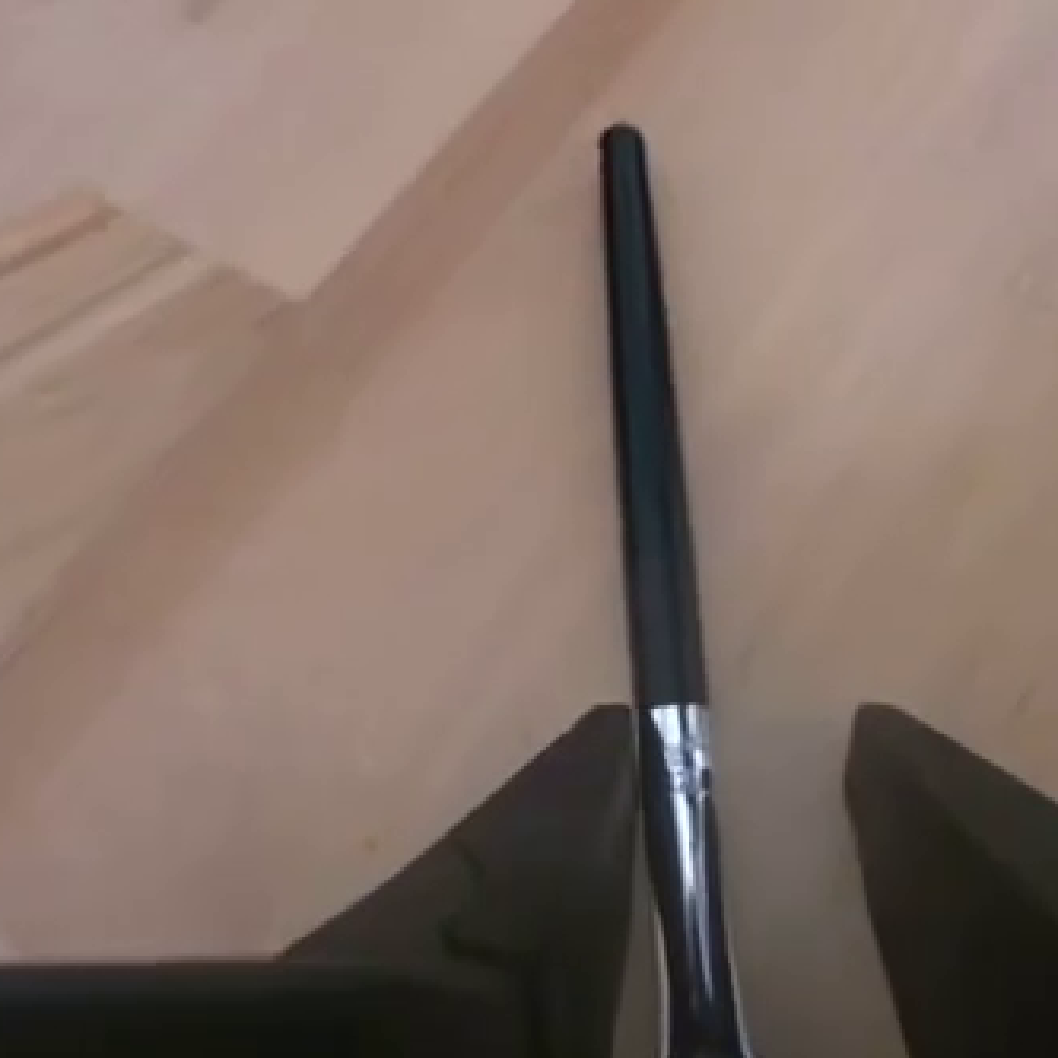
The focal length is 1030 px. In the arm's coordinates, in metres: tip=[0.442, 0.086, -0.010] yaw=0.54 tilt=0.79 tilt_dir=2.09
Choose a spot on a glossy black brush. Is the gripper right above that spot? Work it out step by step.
Glossy black brush: at (659, 509)
Where the gripper would land: (752, 753)
Offset right in the image ~ -0.010 m
Offset up in the image ~ 0.027 m
Image right, in the arm's axes = (cos(yaw), sin(yaw)) = (cos(0.54), sin(0.54)) = (0.858, 0.514)
Image up, in the arm's axes = (-sin(yaw), cos(yaw)) = (-0.514, 0.858)
Move = offset right * image right + offset up * image up = -0.010 * (0.858, 0.514) + 0.027 * (-0.514, 0.858) = (-0.022, 0.018) m
Goal = tip + move = (0.442, 0.086) + (-0.022, 0.018) = (0.420, 0.104) m
Distance to move = sqrt((-0.022)**2 + 0.018**2) = 0.028 m
Lined up (within 0.02 m)? 0.028 >= 0.02, so no
